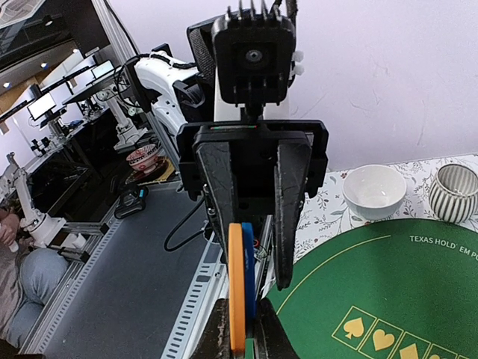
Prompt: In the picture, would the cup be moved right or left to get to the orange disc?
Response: Left.

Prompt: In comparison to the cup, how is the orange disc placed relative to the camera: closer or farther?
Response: Closer.

